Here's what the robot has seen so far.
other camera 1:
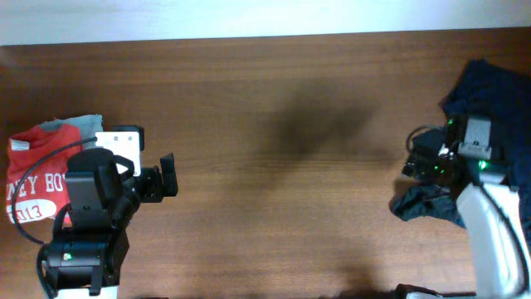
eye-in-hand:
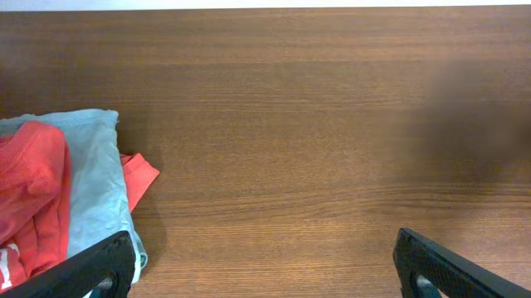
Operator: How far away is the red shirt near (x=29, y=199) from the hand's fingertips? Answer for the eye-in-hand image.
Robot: Estimated at 29.9 centimeters.
